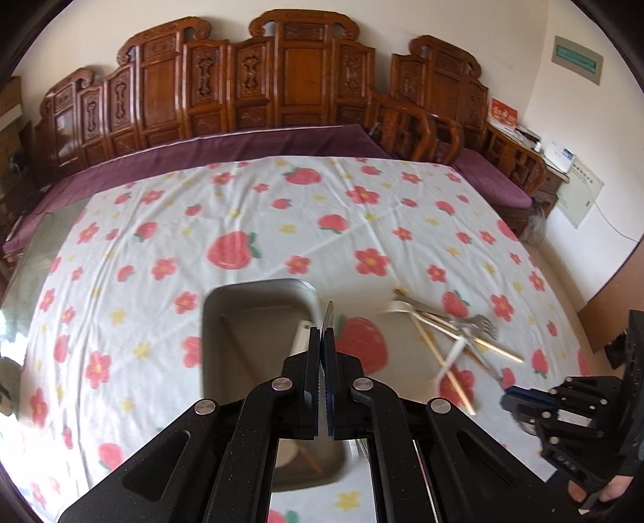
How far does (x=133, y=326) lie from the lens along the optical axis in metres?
0.259

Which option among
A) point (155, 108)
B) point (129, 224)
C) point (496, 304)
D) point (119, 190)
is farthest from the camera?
point (155, 108)

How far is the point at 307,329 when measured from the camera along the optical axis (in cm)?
27.4

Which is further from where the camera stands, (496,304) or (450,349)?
(496,304)

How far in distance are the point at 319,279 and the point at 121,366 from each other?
11.79 inches

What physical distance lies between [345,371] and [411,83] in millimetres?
1440

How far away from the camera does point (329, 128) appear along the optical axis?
102.0 cm

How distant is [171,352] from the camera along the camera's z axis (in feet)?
0.817

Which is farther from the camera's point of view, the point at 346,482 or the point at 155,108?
the point at 155,108

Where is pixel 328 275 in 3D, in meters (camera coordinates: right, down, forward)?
(0.010, 0.003, 0.345)

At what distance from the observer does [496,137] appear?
41.20 inches

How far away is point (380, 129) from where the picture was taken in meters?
0.954

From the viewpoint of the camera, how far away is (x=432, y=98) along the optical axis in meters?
1.013

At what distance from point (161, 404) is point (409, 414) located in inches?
10.67

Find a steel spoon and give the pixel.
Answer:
[329, 315]

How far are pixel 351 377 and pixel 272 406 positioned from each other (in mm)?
34

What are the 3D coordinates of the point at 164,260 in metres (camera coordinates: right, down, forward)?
(-0.248, -0.021, 0.333)

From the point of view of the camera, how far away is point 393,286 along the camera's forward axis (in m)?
0.342

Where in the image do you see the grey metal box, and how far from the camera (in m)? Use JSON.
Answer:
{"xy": [258, 288], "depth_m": 0.267}
